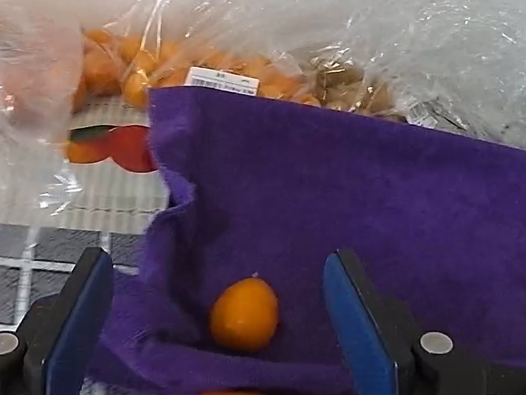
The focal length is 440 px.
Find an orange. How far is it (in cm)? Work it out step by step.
Position in the image: (244, 314)
Edges: (210, 314), (278, 314)
Size in pixels = 278 - 210 = 68 px
Actual size ≈ 3.1 cm
Depth = focal length * actual size / size in pixels = 440 * 3.1 / 68 = 20.1 cm
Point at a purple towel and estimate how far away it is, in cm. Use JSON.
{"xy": [455, 223], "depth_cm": 29.3}
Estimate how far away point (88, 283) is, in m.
0.093
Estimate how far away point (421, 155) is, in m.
0.329
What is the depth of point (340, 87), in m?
0.373
